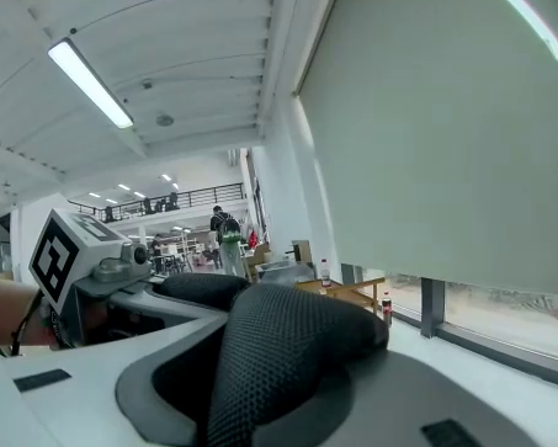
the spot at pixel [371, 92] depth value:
1.028 metres
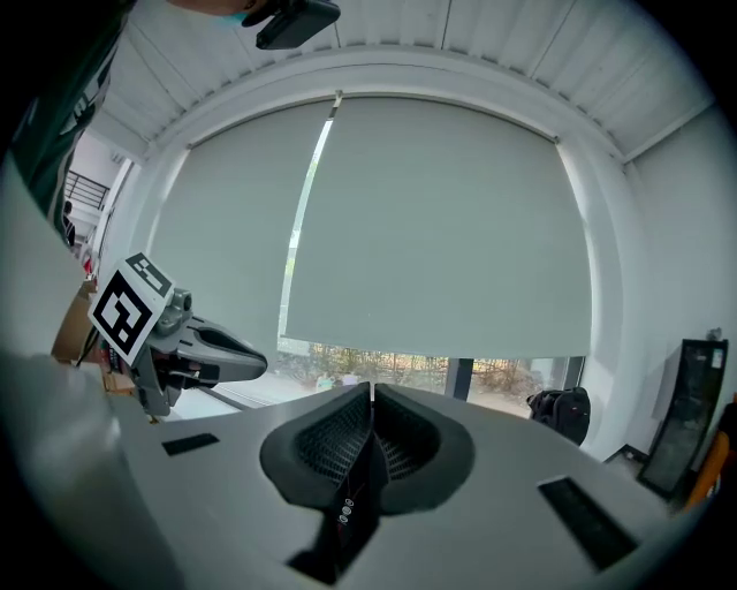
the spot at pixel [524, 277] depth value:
0.737 metres
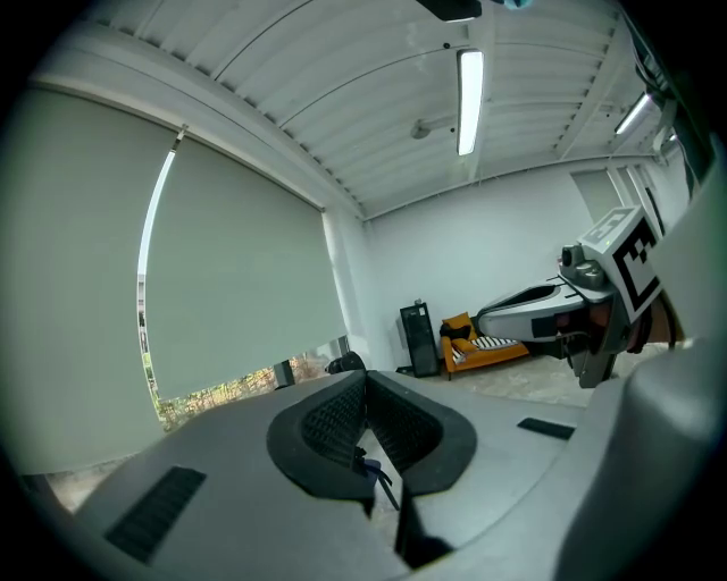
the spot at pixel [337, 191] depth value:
2.296 metres
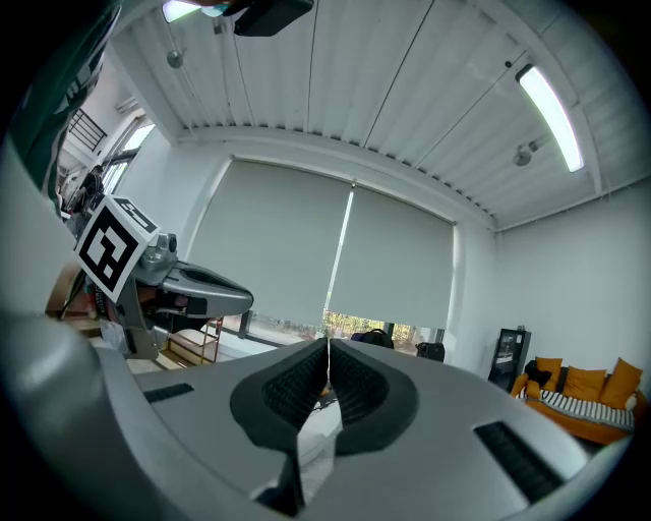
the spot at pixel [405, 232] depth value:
2.072 metres
